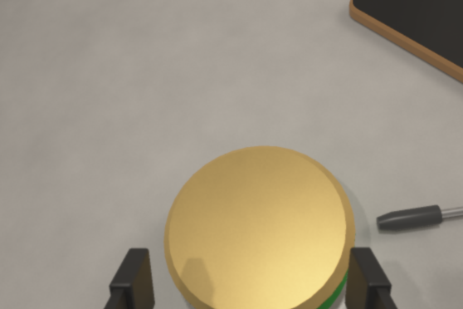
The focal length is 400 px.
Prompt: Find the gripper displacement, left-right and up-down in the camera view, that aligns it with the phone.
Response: 4.4 inches right, 3.1 inches up.

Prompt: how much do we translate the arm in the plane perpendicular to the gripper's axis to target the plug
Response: 3.2 inches right, 0.0 inches up.

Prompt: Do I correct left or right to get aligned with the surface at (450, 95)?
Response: Right.

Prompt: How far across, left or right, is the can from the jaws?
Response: 0.2 inches right.

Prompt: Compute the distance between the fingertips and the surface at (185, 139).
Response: 4.9 inches.

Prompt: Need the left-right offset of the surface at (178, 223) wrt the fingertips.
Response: 1.2 inches left.

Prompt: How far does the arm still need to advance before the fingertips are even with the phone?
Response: 5.0 inches.

